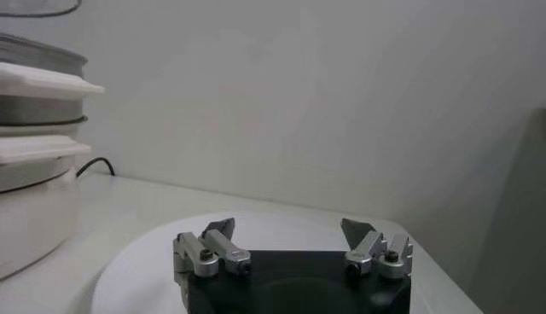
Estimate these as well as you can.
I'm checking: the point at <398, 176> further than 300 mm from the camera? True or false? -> true
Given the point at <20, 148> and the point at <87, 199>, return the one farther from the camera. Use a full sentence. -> Ranking the point at <20, 148> and the point at <87, 199> by depth, the farther comes out as the point at <87, 199>.
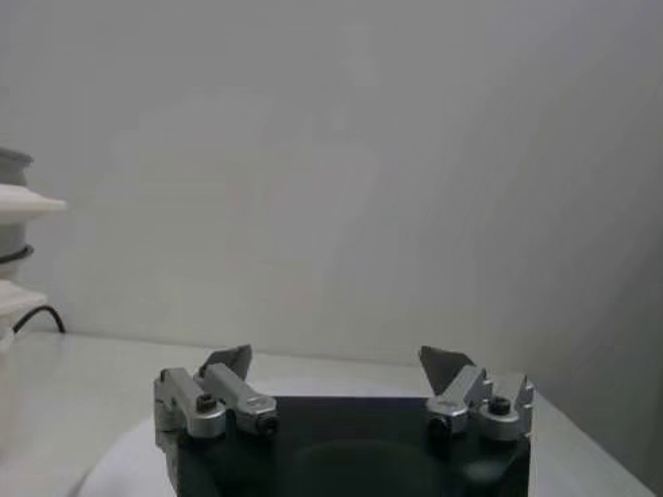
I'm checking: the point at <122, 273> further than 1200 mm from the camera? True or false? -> false
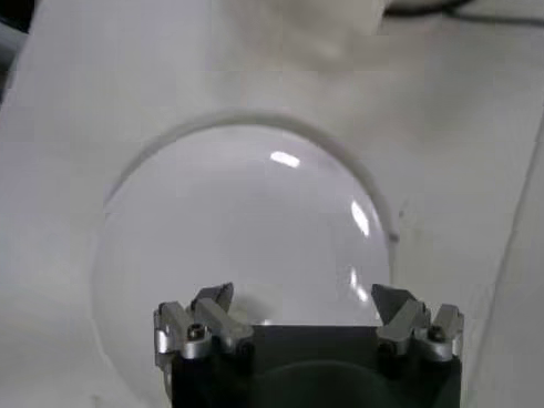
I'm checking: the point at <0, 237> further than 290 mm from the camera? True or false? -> true
